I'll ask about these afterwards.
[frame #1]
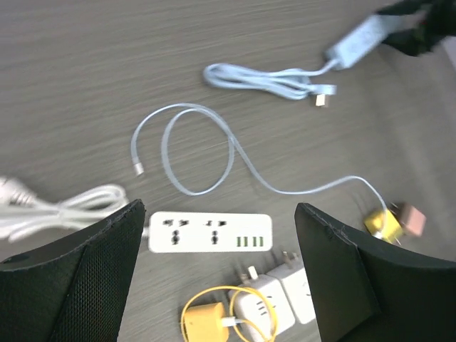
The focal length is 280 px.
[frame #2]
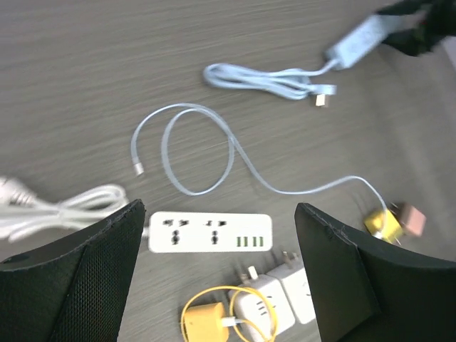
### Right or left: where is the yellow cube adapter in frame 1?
right

